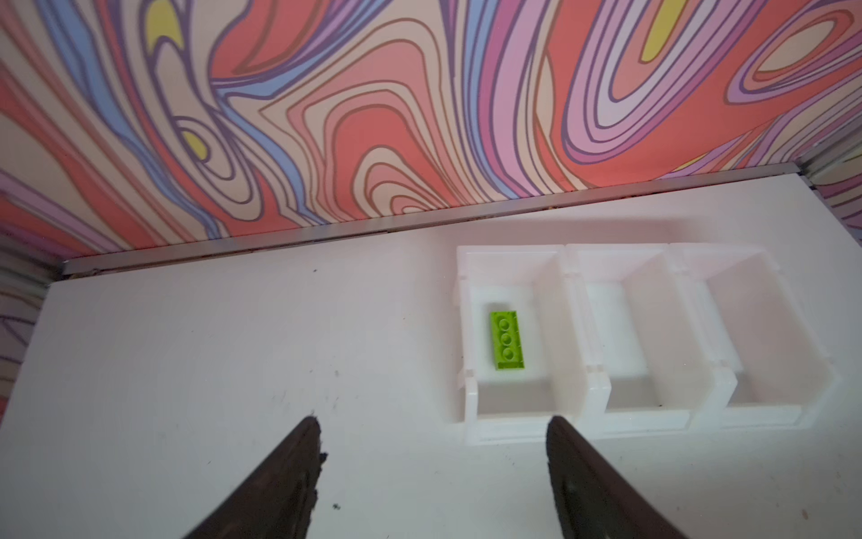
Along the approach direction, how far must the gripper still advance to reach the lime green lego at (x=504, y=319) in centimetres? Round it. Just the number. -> 23
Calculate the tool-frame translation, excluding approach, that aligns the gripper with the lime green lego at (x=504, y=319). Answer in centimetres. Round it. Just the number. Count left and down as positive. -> (-9, 13)
